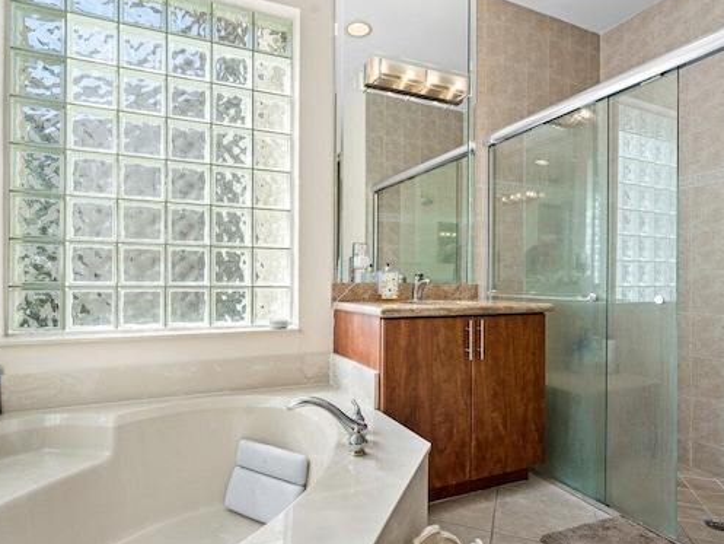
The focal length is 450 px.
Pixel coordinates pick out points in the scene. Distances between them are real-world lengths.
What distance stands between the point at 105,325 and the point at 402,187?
5.28ft

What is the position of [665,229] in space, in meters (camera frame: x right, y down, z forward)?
(1.22, -0.17, 1.82)

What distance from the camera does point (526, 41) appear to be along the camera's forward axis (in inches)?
114

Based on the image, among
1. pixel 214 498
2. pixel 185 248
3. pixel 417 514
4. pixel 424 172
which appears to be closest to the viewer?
pixel 417 514

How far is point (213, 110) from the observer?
2123 mm

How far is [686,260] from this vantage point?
264 cm

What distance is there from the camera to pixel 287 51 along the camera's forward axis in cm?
228

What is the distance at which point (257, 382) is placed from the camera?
2.12 meters

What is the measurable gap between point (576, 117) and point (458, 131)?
0.69 metres

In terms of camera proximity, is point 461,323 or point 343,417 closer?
point 343,417

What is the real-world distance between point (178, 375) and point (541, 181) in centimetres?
205

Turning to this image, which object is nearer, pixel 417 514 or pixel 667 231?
pixel 417 514

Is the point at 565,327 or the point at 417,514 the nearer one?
the point at 417,514

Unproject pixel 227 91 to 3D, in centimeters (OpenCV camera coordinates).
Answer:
(-64, -86, 216)

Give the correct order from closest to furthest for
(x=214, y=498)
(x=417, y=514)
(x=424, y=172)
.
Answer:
(x=417, y=514), (x=214, y=498), (x=424, y=172)

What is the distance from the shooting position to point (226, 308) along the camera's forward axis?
2.15 m

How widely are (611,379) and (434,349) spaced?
0.85m

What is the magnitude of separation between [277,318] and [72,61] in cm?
139

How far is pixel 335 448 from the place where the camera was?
1.39 m

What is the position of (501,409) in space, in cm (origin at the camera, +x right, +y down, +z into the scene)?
(65, 63, 209)

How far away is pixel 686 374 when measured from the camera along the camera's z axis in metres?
2.63

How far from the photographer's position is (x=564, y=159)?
231cm

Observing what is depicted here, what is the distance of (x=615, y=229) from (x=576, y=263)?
263 millimetres
